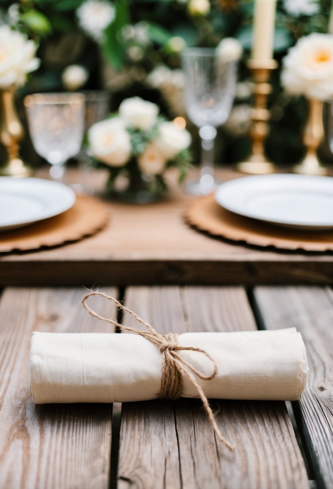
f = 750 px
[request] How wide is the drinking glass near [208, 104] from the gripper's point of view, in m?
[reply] 0.062 m
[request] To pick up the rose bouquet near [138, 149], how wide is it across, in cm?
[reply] 12.3 cm
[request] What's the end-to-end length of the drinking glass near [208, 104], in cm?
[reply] 19.8 cm
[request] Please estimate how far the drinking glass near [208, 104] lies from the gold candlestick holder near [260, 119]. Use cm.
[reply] 13.2 cm
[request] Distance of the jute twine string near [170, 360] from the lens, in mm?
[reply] 626 mm
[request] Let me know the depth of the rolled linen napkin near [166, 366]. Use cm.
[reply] 62.6 cm
